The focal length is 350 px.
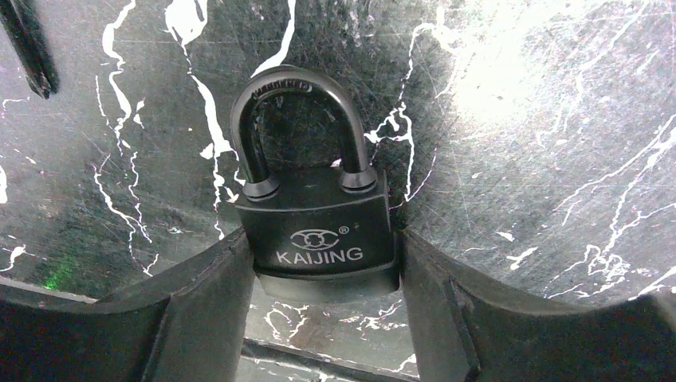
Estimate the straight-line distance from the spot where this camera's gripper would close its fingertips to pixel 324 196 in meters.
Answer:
0.04

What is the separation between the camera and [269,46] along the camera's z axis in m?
0.10

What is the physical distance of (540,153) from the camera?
0.12 meters

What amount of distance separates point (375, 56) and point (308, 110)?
28 millimetres

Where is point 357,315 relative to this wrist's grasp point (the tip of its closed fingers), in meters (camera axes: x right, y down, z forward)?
(0.017, 0.050, 0.043)

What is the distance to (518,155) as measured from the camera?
0.12 meters

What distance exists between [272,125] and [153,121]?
0.04 meters

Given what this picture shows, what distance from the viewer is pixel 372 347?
0.21m

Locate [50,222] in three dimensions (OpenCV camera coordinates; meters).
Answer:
(-0.134, 0.013, 0.163)

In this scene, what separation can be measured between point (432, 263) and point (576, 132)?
6.6 cm

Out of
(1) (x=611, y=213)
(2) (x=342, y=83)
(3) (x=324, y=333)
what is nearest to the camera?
(2) (x=342, y=83)

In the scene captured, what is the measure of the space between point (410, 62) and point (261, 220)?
0.227 ft

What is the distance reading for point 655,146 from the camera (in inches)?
4.45

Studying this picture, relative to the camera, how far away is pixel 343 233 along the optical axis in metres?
0.12

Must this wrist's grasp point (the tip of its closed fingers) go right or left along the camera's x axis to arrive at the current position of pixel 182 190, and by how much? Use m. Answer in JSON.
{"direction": "left", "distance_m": 0.059}

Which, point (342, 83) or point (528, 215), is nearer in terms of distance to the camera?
point (342, 83)

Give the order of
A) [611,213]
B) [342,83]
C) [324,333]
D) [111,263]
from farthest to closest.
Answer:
[324,333], [111,263], [611,213], [342,83]

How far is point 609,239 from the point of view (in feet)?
0.46

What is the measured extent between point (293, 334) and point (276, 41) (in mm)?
173

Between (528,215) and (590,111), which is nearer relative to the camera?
(590,111)

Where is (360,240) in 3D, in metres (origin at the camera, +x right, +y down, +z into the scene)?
(0.010, 0.016, 0.120)

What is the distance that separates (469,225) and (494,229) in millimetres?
11

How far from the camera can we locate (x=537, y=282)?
0.16m

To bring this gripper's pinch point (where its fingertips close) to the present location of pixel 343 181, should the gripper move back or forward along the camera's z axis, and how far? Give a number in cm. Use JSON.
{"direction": "back", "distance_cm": 3.3}

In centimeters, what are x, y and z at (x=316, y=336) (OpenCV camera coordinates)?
(-0.9, 8.8, 21.2)

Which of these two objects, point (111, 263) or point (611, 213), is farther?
point (111, 263)

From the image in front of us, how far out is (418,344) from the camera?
0.11 meters
